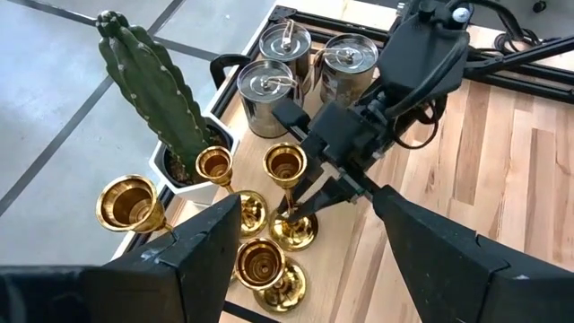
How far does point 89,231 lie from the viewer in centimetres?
162.6

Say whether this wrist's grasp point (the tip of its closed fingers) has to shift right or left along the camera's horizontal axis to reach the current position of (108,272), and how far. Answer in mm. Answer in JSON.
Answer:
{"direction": "left", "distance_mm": 34}

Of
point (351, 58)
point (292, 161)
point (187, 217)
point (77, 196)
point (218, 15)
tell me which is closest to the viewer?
point (292, 161)

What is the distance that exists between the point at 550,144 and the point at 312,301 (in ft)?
1.99

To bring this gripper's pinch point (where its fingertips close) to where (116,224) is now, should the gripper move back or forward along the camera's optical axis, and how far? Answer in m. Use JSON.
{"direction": "forward", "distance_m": 0.058}

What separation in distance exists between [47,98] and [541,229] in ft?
9.15

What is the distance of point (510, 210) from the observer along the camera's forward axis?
1.760 feet

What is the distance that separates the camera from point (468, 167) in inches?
22.86

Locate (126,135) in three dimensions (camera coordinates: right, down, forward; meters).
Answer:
(-1.073, -0.191, 1.911)

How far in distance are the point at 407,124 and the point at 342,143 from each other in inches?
3.21

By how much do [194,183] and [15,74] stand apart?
2714 millimetres

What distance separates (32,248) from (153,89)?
1.89 metres

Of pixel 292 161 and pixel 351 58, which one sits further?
pixel 351 58

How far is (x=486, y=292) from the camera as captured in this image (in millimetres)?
60

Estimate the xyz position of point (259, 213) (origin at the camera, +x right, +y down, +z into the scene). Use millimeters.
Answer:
(-39, 66, 389)

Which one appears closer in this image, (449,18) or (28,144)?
(449,18)

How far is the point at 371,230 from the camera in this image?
0.53 metres

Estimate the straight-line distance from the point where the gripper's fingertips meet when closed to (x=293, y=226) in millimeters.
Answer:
282

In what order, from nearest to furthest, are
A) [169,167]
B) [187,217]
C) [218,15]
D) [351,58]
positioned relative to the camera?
[351,58] → [169,167] → [187,217] → [218,15]

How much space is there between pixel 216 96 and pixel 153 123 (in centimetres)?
34.8

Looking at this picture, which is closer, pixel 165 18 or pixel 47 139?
pixel 47 139

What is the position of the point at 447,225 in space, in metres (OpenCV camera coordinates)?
(0.044, 0.017, 0.080)

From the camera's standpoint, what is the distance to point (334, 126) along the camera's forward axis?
271mm

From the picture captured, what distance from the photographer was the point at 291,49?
42.5 cm

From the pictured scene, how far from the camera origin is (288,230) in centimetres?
38.4

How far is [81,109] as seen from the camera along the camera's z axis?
203.5 centimetres

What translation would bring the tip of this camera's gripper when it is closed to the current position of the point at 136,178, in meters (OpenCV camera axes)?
(-0.100, -0.011, 0.061)
